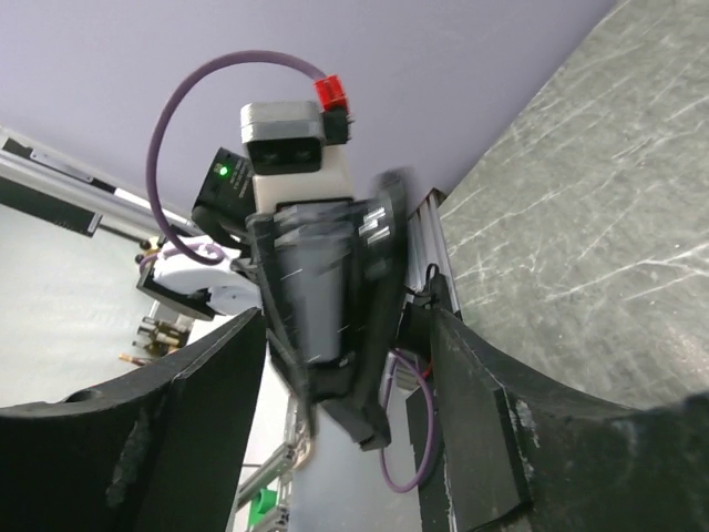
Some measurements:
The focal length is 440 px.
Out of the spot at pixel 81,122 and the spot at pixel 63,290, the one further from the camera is the spot at pixel 63,290.
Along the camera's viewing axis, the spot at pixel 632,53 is 481 millimetres out.
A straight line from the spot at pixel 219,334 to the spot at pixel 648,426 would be 100 millimetres long.
